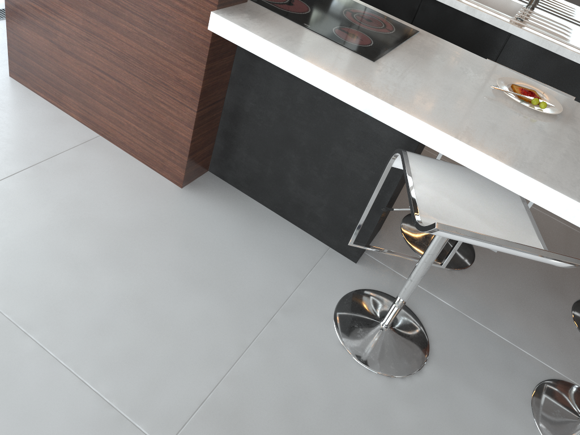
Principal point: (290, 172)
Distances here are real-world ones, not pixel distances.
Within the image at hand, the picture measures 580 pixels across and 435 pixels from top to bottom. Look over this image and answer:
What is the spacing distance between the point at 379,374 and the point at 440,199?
651mm

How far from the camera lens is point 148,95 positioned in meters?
1.91

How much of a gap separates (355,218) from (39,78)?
1.50 m

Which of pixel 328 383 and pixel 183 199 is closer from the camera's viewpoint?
pixel 328 383

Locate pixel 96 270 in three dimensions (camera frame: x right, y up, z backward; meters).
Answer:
(-0.63, -0.32, -1.62)

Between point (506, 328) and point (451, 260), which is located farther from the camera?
point (451, 260)

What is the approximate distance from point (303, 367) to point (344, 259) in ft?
1.74

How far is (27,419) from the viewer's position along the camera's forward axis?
1226mm

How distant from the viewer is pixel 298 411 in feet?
4.70

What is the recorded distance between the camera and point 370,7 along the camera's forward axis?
2.09 m

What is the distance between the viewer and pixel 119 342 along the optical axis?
4.75ft

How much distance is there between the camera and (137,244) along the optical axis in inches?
68.8

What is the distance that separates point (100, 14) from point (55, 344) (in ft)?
3.82

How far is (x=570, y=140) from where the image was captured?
61.4 inches

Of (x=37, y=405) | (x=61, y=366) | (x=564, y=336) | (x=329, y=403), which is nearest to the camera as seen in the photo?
(x=37, y=405)

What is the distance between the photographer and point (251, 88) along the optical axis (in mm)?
1876

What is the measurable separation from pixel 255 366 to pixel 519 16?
2.28 m

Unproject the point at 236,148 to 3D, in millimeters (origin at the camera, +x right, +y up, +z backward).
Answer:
(-218, 98, -2037)

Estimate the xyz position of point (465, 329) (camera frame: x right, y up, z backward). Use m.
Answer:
(0.65, -0.58, -1.86)

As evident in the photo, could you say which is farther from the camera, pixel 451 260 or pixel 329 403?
pixel 451 260

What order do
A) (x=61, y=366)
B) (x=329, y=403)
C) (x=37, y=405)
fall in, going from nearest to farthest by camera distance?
(x=37, y=405), (x=61, y=366), (x=329, y=403)

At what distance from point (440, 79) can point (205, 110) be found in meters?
0.85

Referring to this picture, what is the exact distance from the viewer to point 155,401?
1345 mm
